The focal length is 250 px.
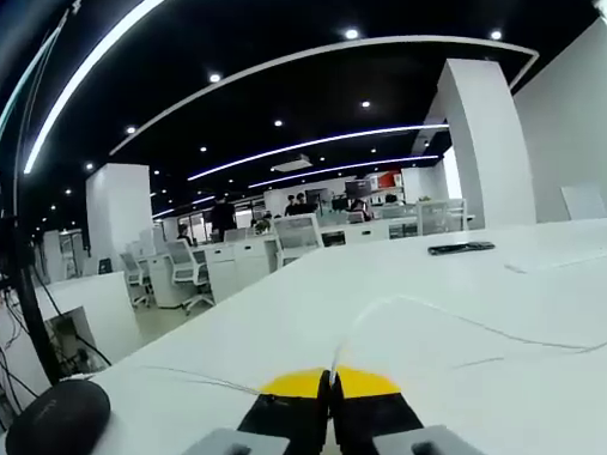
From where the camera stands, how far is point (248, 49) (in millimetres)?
2333

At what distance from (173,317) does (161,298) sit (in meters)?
0.681

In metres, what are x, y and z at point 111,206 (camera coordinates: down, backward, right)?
(-0.432, -3.278, -3.178)

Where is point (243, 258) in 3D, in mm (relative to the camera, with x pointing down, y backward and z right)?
(291, -2406, -587)

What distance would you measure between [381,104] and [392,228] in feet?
8.431

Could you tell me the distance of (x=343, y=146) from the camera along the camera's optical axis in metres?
4.879

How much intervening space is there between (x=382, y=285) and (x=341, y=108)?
4061mm

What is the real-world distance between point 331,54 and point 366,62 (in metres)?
0.479

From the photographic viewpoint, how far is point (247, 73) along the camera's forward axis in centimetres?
271.2

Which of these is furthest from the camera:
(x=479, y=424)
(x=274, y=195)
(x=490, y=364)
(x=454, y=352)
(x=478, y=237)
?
(x=274, y=195)

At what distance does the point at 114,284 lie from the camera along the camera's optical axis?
134.6cm

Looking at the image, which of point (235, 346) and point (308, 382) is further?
point (235, 346)

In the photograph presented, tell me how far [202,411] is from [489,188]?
2.722m

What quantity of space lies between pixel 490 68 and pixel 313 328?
328.8cm

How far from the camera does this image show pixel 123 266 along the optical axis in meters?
3.263

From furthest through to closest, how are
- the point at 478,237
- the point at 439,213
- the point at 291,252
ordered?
the point at 291,252 > the point at 439,213 > the point at 478,237

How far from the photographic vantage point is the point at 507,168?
6.269 feet

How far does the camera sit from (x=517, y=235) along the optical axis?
49.2 cm

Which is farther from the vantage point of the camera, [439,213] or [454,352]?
[439,213]

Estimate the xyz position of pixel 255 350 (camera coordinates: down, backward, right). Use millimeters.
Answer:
(111, -209, -46)

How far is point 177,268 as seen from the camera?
2.915 metres

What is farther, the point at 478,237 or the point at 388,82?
the point at 388,82

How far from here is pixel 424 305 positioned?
9.38 inches
